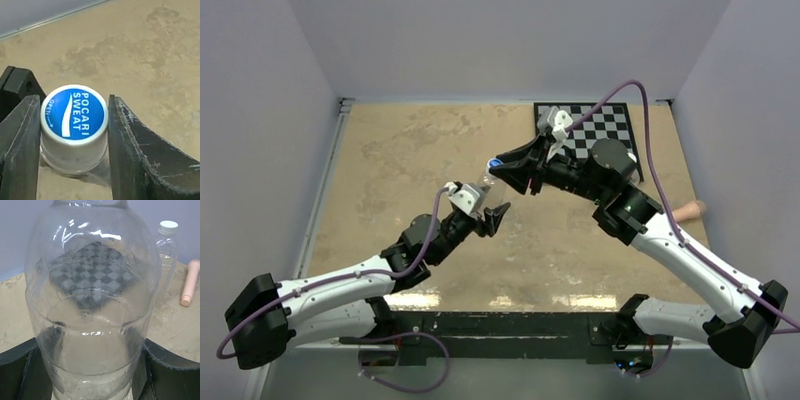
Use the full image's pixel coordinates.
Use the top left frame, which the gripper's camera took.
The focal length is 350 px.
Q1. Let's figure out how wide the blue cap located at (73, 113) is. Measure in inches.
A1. About 0.7 in.

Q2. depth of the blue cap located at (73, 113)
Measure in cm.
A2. About 13.4 cm.

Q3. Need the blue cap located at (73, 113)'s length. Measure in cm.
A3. About 3.6 cm.

